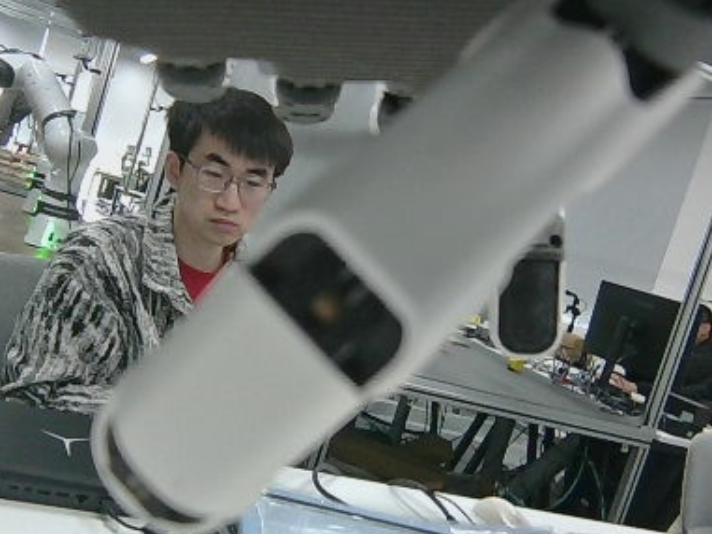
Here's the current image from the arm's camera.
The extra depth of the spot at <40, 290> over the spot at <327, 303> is 1170 millimeters.
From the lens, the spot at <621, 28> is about 75 millimeters away.
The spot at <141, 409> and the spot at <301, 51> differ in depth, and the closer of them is the spot at <141, 409>.
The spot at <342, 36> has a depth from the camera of 96 millimeters.
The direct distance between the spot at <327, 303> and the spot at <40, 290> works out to 1257 millimeters.
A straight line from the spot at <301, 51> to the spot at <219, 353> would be 41 millimeters long.
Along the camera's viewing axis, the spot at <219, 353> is 74 millimeters out.
